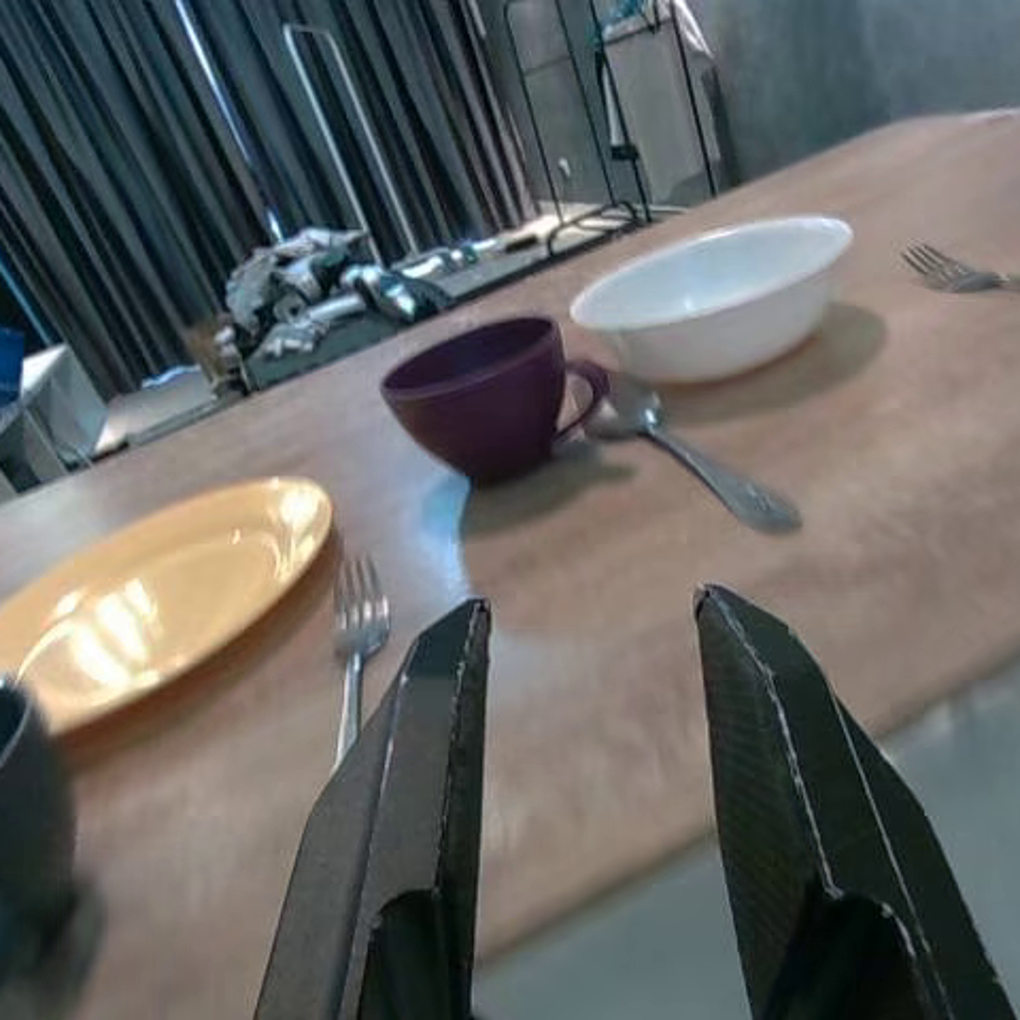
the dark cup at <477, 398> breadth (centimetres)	8.7
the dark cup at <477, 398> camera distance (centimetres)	40.1
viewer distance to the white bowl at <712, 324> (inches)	16.8
